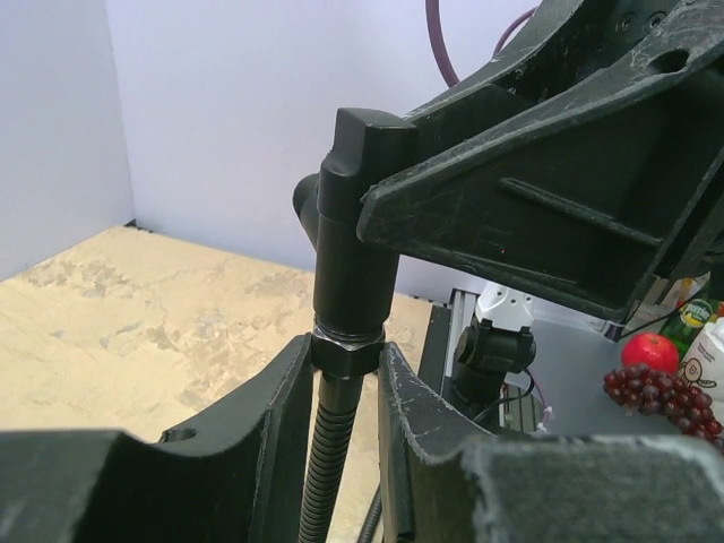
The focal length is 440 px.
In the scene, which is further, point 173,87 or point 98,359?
point 173,87

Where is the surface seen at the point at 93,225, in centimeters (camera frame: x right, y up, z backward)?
(-56.8, 10.2, -89.9)

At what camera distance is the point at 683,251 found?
0.12 metres

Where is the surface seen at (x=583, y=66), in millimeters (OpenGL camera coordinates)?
(70, 69, -143)

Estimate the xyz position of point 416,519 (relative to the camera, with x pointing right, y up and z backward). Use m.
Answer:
(0.006, -0.031, -0.055)

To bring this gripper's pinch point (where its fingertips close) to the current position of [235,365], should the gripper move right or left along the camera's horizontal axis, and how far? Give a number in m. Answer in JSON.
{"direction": "left", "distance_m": 0.184}

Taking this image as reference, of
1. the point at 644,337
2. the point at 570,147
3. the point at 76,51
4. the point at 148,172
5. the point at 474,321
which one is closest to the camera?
the point at 570,147

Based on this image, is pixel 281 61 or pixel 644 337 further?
pixel 281 61

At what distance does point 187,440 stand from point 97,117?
0.98m

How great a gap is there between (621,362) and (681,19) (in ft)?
2.53

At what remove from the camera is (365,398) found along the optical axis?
61.7 cm

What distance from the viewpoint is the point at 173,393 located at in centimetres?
57.4

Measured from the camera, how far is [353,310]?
4.97 inches

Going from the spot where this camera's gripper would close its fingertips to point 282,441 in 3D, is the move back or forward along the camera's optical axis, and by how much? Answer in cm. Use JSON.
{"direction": "back", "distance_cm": 6.2}

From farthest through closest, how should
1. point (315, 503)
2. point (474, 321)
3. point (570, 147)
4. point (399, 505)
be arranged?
1. point (474, 321)
2. point (315, 503)
3. point (570, 147)
4. point (399, 505)

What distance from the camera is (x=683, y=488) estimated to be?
0.102ft

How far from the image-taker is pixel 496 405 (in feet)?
1.98

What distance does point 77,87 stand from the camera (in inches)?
30.88

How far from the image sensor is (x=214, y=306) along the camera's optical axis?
750 millimetres

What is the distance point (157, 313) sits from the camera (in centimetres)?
71.1

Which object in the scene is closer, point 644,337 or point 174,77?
point 644,337

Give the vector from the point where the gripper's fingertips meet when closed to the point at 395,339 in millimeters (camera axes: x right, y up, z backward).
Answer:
(52, -85, -595)

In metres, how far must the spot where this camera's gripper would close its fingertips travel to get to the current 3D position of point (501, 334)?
0.45

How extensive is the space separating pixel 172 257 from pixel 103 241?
153mm

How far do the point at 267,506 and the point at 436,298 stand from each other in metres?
0.86

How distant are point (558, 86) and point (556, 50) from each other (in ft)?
0.04

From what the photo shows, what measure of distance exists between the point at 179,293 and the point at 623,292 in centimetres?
76.4
